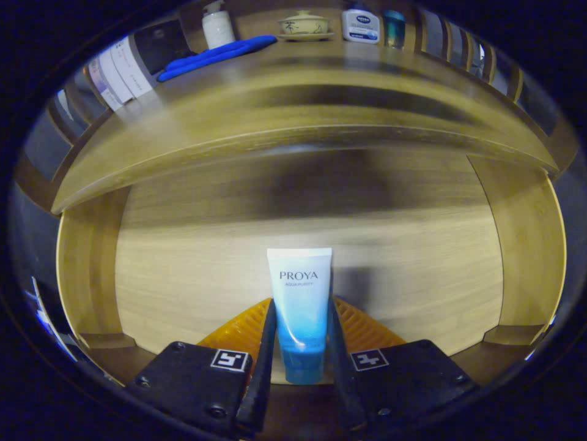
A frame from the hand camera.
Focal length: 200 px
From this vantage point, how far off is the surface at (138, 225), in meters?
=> 0.201 meters
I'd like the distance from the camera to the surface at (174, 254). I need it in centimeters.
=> 17.9 centimeters
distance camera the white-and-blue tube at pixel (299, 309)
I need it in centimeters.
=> 12.5 centimeters
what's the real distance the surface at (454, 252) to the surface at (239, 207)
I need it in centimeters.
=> 22.0 centimeters
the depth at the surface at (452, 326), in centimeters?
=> 11.4 centimeters
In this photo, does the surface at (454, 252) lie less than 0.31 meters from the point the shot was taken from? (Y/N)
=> Y
